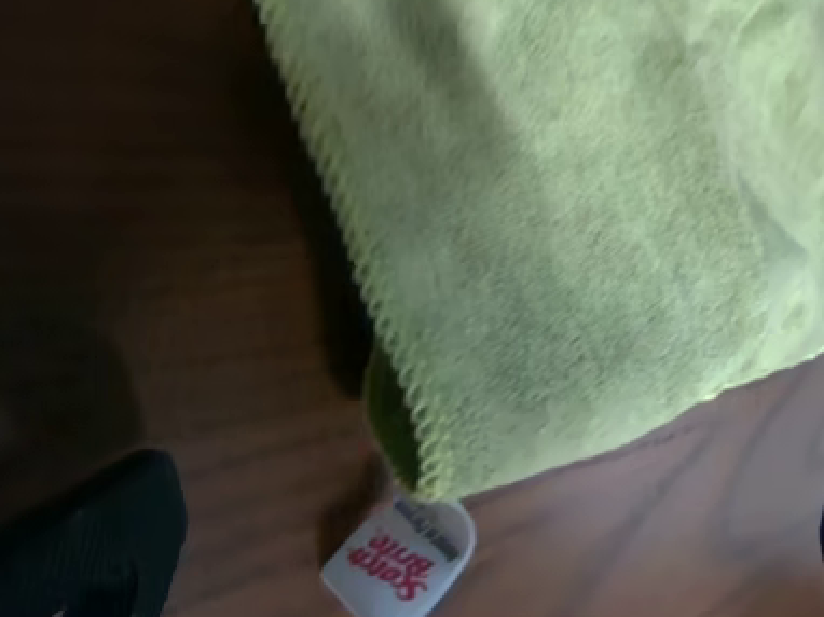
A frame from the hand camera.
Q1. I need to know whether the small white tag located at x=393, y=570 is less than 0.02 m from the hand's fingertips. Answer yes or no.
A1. no

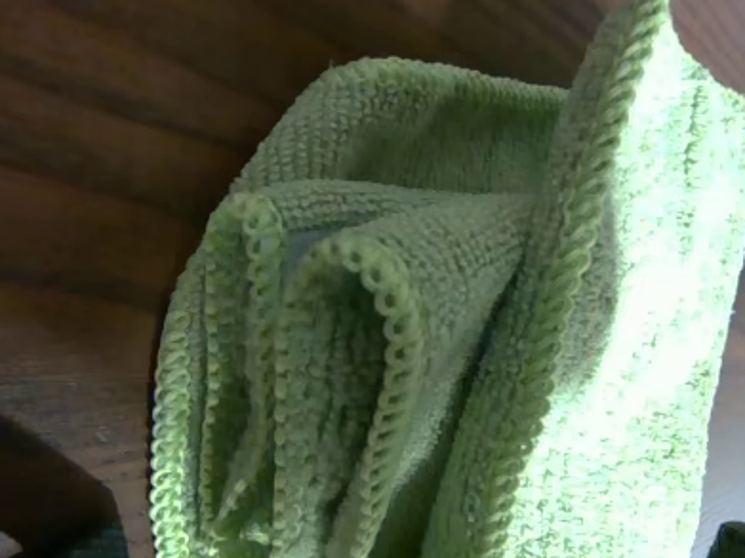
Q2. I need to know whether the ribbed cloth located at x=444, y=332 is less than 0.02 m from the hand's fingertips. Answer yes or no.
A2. no

